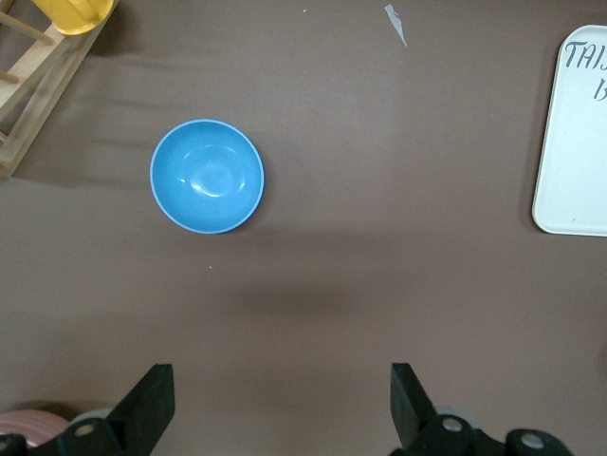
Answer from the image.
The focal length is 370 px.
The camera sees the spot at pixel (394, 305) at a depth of 20.7 inches.
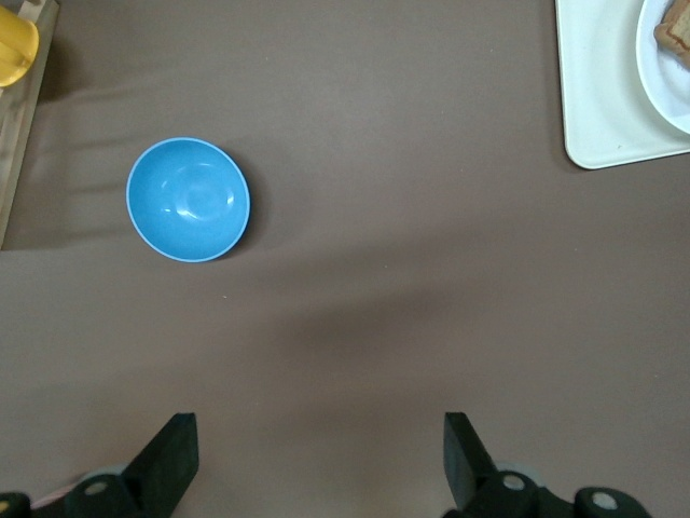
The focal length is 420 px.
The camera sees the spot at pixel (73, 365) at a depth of 21.8 inches.
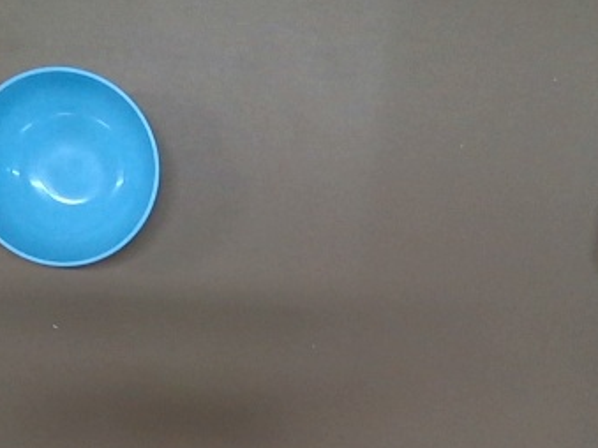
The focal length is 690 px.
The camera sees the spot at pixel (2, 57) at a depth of 19.5 inches.
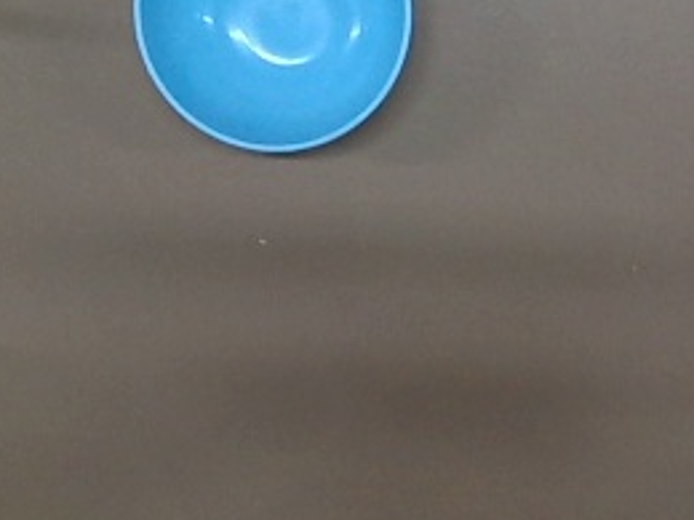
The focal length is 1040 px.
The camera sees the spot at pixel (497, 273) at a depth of 22.6 inches.
